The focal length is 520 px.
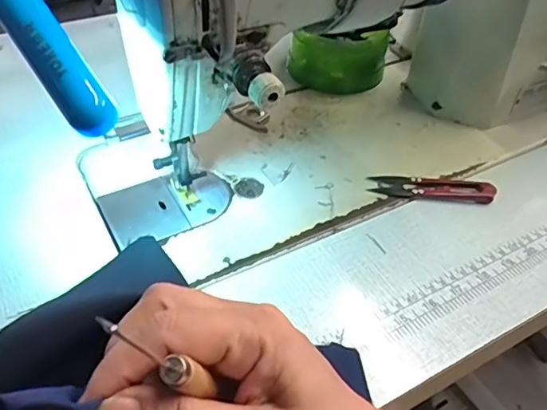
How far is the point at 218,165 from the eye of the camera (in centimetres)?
44.5

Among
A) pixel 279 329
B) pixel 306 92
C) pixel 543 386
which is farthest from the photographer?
pixel 543 386

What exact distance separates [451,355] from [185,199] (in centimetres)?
22.4

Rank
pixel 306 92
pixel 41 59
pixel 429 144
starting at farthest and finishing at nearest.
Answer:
1. pixel 306 92
2. pixel 429 144
3. pixel 41 59

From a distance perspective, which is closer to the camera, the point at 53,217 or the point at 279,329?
the point at 279,329

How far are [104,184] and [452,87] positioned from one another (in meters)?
0.326

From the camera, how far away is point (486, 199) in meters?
0.429

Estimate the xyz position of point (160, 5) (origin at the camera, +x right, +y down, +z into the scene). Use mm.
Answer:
(-58, -103, 269)

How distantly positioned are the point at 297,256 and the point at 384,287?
6.5cm

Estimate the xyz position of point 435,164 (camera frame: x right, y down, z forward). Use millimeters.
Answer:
(146, -36, 470)

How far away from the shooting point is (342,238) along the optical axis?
1.293 feet

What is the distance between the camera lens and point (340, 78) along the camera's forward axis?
51.9cm

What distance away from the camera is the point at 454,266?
0.381 meters

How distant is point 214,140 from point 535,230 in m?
0.271

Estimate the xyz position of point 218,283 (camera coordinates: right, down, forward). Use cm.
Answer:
(-3.8, 5.4, 36.1)

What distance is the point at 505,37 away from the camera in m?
0.438

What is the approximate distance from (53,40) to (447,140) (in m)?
0.359

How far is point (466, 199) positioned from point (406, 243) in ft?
0.248

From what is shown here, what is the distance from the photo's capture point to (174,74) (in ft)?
1.000

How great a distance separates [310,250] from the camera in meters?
0.386

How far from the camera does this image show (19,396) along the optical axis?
0.175 metres

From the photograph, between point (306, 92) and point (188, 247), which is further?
point (306, 92)

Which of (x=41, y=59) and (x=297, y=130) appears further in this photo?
(x=297, y=130)
